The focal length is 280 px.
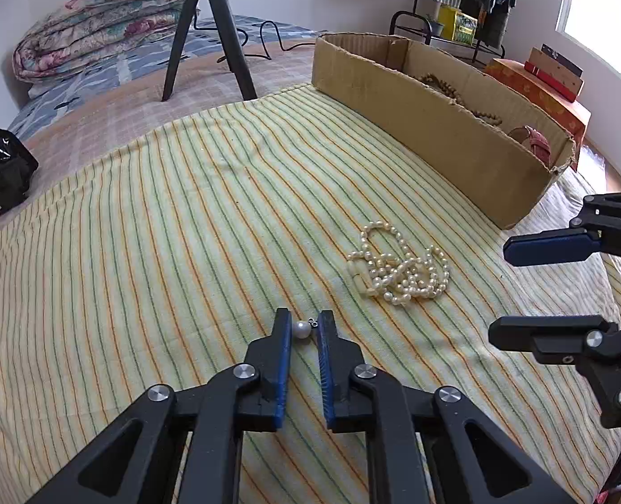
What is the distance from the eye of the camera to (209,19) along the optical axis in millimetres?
931

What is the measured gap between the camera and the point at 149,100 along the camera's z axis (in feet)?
0.883

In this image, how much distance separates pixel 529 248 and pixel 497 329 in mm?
56

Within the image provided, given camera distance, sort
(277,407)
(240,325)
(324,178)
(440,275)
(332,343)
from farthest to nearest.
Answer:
(324,178) > (440,275) > (240,325) > (332,343) > (277,407)

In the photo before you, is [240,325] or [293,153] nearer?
[240,325]

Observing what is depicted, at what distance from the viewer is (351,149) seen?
20.2 centimetres

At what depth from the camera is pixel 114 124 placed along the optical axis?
23.4 centimetres

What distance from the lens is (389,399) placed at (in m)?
0.067

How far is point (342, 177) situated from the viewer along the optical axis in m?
0.180

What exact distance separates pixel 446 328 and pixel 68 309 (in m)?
0.211

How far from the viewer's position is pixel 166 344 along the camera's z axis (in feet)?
0.366

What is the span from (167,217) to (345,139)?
14.8 cm

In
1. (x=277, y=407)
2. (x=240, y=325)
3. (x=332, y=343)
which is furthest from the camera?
(x=240, y=325)

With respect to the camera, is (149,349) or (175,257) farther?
(175,257)

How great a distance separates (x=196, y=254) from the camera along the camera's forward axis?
5.52 inches

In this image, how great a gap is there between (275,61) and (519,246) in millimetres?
402

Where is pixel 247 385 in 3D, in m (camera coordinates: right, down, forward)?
(-0.018, 0.039, 0.073)

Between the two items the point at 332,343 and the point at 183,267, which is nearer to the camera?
the point at 332,343

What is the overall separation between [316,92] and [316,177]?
156 mm

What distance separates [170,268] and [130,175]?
0.103m

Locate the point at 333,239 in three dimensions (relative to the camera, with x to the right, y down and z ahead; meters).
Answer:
(0.013, -0.007, 0.153)

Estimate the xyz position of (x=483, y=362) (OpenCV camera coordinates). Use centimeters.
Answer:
(9.0, 5.8, 11.5)

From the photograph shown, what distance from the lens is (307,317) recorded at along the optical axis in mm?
126
